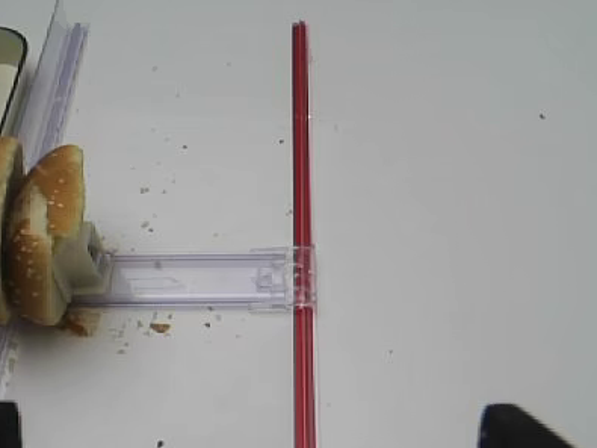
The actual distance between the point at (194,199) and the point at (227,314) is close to 86 mm.
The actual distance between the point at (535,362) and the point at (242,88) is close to 262 mm.
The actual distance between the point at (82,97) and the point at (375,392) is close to 289 mm.
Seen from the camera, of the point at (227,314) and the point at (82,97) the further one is the point at (82,97).
